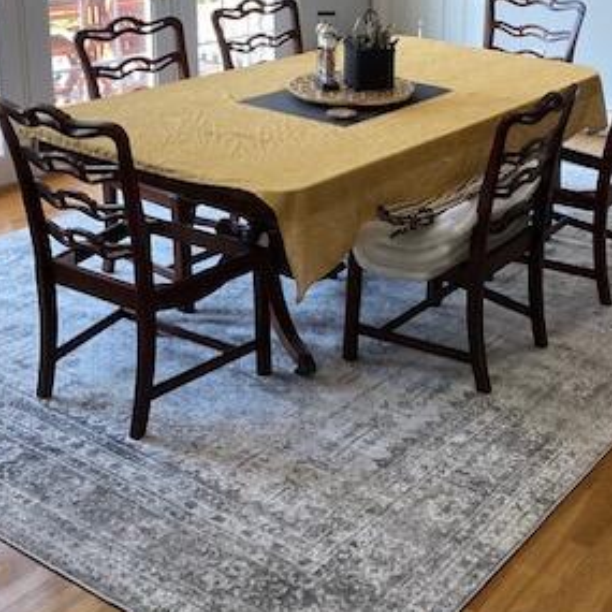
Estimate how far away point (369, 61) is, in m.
3.674
